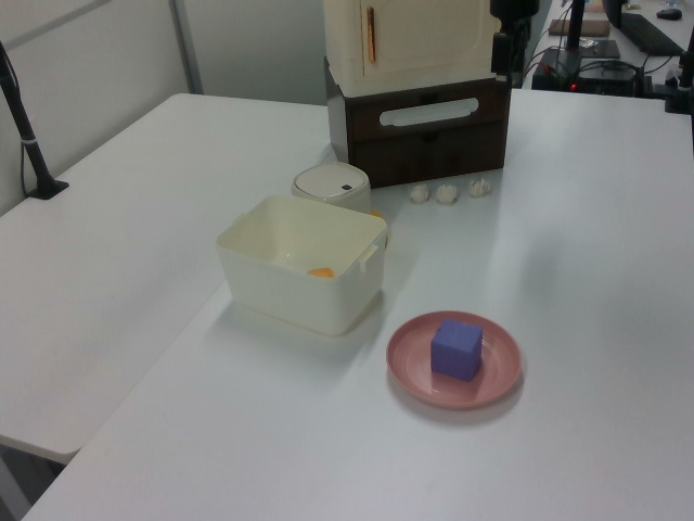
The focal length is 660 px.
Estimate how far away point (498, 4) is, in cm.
100.5
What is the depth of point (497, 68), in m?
1.027
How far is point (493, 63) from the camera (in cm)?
102.3
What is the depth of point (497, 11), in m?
1.012
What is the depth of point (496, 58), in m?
1.017
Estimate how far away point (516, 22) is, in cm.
101.6
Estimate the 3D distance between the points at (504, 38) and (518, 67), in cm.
14.4
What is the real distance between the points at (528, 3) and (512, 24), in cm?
3.6
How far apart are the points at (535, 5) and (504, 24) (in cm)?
5.0
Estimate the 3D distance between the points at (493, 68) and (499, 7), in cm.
9.0
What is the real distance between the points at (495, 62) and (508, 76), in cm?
4.2
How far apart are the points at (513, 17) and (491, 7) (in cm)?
4.1
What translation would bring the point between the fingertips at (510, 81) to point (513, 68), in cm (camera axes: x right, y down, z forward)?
1.3, -3.0, 2.9
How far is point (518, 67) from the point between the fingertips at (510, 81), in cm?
4.4
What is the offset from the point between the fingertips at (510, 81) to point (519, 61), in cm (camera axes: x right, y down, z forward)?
2.1, -3.9, 1.6
